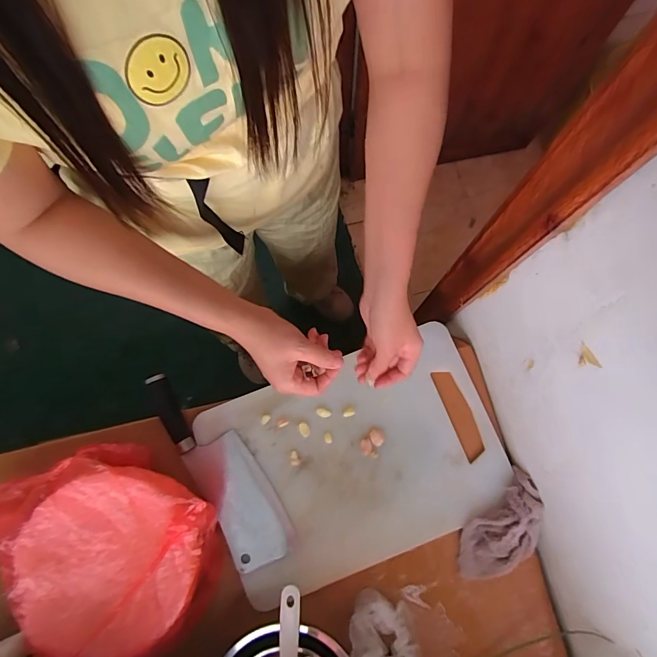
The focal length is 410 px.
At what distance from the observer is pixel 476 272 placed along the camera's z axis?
492 millimetres

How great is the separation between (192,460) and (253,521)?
4.55 inches

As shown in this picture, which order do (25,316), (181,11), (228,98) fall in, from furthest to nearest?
(25,316)
(228,98)
(181,11)

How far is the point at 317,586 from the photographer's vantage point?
0.524 m

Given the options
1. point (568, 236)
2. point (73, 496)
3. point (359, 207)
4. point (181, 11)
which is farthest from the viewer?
point (359, 207)

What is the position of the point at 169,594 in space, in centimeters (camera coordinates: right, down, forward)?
(-18.0, 30.1, 46.4)

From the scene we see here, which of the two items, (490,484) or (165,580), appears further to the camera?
(490,484)

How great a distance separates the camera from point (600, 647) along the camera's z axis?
1.506 feet

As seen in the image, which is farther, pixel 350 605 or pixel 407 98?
pixel 350 605

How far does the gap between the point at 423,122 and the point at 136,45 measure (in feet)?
0.847

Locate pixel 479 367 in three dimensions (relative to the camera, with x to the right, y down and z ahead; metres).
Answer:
(0.217, 0.056, 0.592)

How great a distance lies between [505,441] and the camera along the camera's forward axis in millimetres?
566

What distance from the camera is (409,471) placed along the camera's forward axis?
1.838 feet

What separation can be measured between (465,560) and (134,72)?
0.610 m

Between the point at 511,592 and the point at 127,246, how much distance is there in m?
0.645

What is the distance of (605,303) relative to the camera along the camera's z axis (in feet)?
1.049

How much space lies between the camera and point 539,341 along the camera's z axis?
16.52 inches

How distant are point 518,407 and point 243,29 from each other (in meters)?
0.476

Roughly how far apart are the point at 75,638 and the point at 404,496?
413 millimetres

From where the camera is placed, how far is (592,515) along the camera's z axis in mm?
407

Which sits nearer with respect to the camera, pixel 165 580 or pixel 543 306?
pixel 543 306

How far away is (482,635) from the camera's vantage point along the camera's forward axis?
1.788 feet

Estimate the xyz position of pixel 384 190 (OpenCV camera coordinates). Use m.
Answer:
(0.056, -0.139, 0.417)
